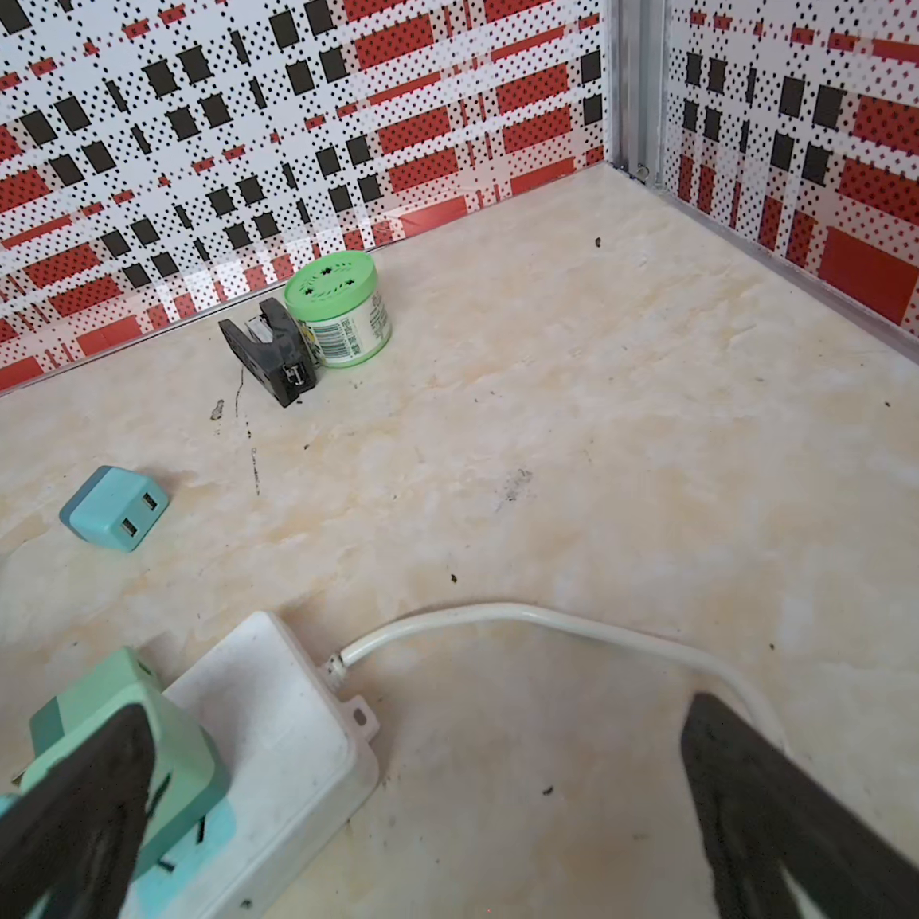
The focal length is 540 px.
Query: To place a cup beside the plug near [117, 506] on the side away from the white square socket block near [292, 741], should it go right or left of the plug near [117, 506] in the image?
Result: Left.
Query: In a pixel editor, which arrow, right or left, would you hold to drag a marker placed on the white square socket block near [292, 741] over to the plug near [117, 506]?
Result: Left.
